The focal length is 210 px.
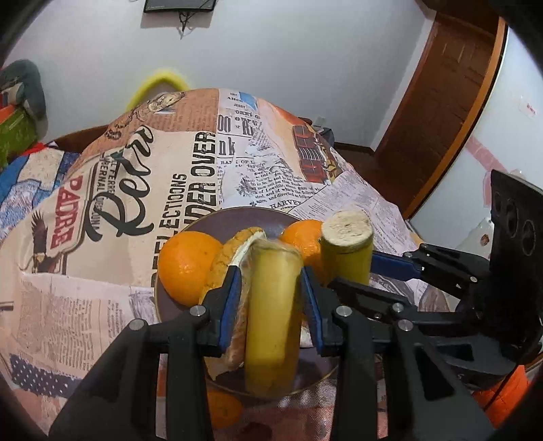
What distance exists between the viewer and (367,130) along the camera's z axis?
1.94 m

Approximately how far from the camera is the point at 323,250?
130mm

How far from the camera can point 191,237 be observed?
0.15 m

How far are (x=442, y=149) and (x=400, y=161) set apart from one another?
0.51 metres

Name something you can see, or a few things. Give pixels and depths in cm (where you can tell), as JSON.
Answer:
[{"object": "small orange", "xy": [221, 410]}, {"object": "plate", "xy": [204, 219], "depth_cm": 21.2}, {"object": "big orange", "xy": [186, 265], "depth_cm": 13.6}]

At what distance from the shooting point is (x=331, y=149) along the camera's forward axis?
1.693 feet

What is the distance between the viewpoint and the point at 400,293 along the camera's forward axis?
22.5cm

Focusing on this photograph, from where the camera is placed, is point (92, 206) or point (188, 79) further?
point (188, 79)

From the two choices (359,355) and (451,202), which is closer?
(359,355)

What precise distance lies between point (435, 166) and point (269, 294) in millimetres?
2050

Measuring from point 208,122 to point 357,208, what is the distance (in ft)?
1.12

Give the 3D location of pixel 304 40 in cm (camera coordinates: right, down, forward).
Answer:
(22.3, -121.7, 102.5)

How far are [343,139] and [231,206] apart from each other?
199.6 cm

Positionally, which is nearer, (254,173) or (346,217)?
(346,217)

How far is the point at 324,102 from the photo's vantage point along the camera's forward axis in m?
1.50

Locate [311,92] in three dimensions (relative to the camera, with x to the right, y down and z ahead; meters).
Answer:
(0.304, -0.979, 1.393)

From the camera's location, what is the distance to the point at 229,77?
3.602 feet

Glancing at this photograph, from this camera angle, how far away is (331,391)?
131 mm
